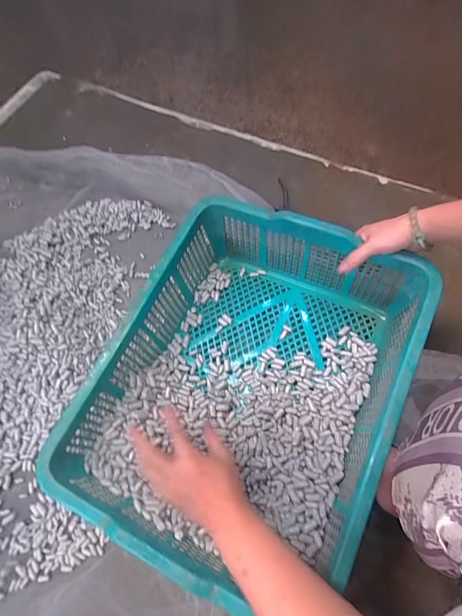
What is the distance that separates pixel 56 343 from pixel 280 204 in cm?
52.5

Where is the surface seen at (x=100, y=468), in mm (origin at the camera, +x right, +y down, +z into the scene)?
(-181, 225, 444)

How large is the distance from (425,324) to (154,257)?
19.16 inches

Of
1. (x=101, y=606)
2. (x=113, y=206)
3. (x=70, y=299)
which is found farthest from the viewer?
(x=113, y=206)

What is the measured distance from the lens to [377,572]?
41.8 cm

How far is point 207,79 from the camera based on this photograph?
1.175 meters

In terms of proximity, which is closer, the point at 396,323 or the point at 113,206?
the point at 396,323

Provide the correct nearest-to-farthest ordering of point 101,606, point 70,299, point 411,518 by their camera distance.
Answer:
1. point 411,518
2. point 101,606
3. point 70,299

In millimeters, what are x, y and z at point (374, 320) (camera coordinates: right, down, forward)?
(236, 24, 549)

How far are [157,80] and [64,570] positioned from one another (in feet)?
4.328

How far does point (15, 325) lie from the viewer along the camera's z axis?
1.818ft

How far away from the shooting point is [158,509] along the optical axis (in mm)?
405

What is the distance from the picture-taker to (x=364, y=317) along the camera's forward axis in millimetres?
556

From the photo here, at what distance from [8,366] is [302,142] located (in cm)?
97.5

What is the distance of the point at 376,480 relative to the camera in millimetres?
351

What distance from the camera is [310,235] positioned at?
51.0cm

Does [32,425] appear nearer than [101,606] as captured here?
No

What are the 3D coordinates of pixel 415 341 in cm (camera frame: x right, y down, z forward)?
(22.8, 4.4, 40.9)

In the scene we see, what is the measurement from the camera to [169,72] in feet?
3.982

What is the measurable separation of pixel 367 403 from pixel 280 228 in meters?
0.285

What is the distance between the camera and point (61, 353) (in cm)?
53.9

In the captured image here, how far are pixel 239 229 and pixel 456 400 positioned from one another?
44.3cm

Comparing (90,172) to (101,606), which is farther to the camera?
(90,172)
